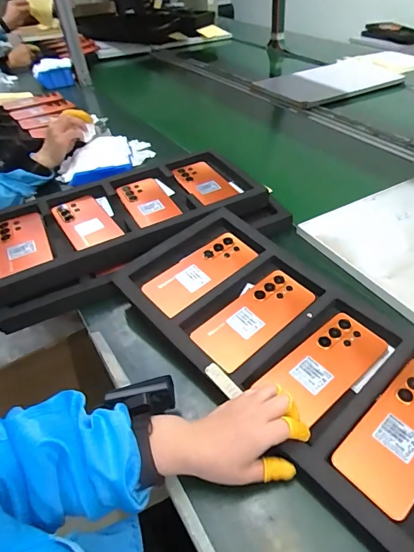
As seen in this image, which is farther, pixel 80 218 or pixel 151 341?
pixel 80 218

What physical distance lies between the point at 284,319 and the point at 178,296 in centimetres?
14.9

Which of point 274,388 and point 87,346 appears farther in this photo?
point 87,346

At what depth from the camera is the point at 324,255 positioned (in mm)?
585

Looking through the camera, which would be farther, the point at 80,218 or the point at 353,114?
the point at 353,114

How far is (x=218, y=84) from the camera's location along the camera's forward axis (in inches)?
59.84

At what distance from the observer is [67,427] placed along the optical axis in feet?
1.121

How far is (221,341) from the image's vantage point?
47.8cm

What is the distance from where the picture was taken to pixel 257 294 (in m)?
0.521

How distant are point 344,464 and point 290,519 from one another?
72mm

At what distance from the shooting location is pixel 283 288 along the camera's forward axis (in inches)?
20.59

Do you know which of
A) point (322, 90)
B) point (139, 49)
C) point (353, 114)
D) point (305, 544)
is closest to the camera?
point (305, 544)

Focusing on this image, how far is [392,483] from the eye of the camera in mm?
335

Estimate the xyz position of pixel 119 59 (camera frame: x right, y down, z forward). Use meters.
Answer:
(-0.392, -0.993, 1.744)

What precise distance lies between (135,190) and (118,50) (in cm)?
140.5

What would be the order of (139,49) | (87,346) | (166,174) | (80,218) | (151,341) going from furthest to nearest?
1. (139,49)
2. (87,346)
3. (166,174)
4. (80,218)
5. (151,341)

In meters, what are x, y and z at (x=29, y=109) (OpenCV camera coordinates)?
(-0.495, -0.471, 1.110)

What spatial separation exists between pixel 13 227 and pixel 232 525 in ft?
1.863

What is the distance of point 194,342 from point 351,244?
299 mm

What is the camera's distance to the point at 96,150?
0.837m

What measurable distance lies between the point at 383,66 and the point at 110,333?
61.79 inches

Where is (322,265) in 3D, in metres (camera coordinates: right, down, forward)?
(0.183, -0.017, 0.567)

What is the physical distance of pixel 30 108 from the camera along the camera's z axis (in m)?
1.122
